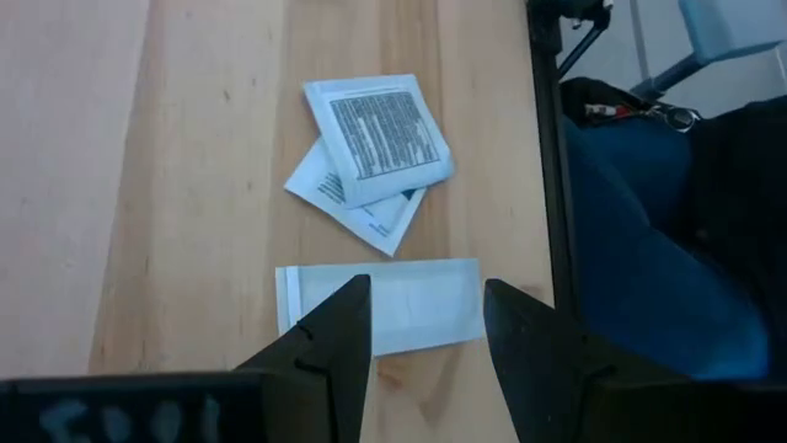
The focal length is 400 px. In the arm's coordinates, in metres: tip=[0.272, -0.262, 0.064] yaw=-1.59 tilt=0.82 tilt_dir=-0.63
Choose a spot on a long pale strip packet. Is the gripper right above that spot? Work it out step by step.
Long pale strip packet: pixel (383, 303)
Spot straight below the gripper: (353, 309)
Gap right in the picture ≈ 0.012 m
Gap up in the picture ≈ 0.003 m
Picture right, in the arm's axes = (cos(yaw), sin(yaw)) = (cos(-1.59), sin(-1.59)) = (-0.019, -1.000)
Picture up, in the arm's axes = (-sin(yaw), cos(yaw)) = (1.000, -0.019)
Move = gap right · picture right + gap up · picture up = 0.012 · (-0.019, -1.000) + 0.003 · (1.000, -0.019) = (0.003, -0.012) m
Target = tip + move = (0.272, -0.262) + (0.003, -0.012) = (0.275, -0.274) m
Length of the move = √(0.003² + (-0.012)²) = 0.012 m
Lined up (within 0.02 m)? 0.012 < 0.02, so yes
